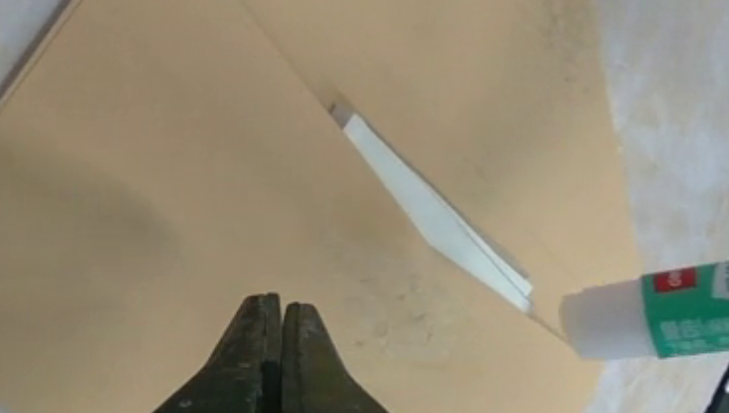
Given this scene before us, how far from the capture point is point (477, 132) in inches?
9.29

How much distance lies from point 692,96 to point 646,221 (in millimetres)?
46

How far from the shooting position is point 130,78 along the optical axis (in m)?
0.163

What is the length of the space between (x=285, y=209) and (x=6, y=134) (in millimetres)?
67

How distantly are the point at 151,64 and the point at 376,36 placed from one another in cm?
6.0

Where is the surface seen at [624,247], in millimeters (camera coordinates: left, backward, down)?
(-87, -299, 14)

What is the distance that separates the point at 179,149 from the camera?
6.85 inches

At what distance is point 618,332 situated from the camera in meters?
0.198

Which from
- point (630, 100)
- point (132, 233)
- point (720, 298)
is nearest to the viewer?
point (132, 233)

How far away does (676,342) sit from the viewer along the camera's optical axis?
0.195 meters

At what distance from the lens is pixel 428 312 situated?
0.237 m

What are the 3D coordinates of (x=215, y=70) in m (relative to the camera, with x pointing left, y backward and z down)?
(0.031, -0.176, -0.028)

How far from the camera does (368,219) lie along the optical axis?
0.214m

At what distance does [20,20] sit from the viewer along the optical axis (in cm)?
14.7

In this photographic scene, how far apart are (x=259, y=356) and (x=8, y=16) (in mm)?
79

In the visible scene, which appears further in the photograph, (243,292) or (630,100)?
(630,100)

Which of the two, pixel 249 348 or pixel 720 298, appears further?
pixel 720 298

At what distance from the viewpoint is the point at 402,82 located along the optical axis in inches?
8.40

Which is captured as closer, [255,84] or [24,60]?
[24,60]

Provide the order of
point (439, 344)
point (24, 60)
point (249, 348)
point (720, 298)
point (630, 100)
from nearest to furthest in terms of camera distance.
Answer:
point (249, 348) < point (24, 60) < point (720, 298) < point (439, 344) < point (630, 100)

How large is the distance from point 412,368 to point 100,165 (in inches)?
4.38

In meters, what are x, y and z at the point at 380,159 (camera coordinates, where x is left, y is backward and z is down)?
(-0.003, -0.211, -0.011)

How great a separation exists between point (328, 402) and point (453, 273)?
147 mm
